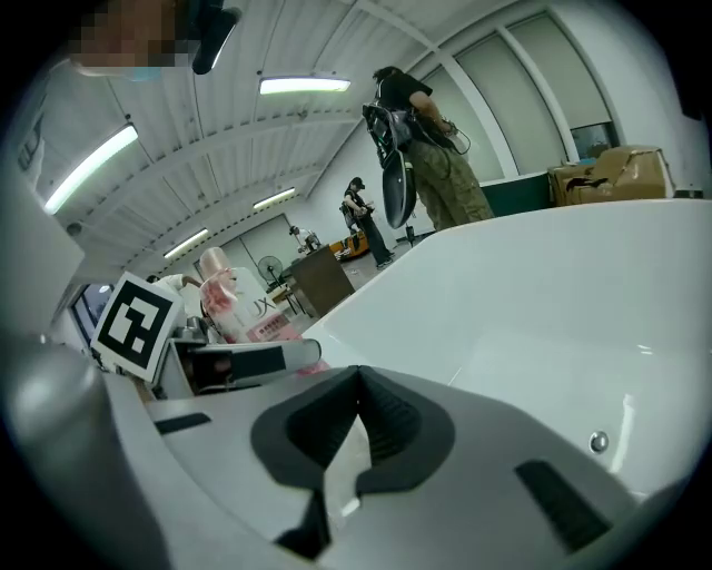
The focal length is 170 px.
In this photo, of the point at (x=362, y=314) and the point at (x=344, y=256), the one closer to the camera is the point at (x=362, y=314).
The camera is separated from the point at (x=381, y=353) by 0.51 meters.
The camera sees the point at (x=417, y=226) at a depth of 2.84 meters.
